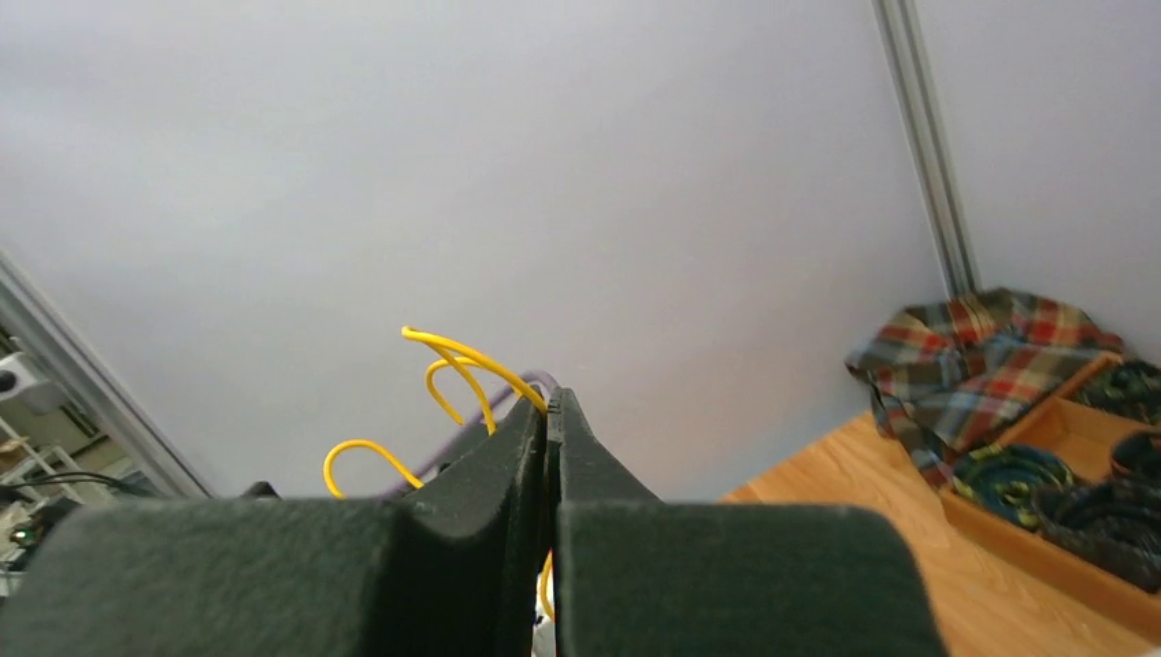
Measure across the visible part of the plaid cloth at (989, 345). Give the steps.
Actual size ≈ 26.5 cm
Endpoints: (879, 427), (1052, 300)
Size in pixels = √((1052 − 879)² + (427 − 300)²) = 215 px
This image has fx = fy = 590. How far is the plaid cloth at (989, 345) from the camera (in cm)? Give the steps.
Depth = focal length × actual size ÷ size in pixels = 590 × 26.5 ÷ 215 = 72.7 cm
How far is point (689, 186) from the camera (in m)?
0.739
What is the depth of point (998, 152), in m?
0.698
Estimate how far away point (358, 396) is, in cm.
72.1
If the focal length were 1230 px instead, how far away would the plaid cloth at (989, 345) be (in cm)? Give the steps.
Depth = focal length × actual size ÷ size in pixels = 1230 × 26.5 ÷ 215 = 151.6 cm
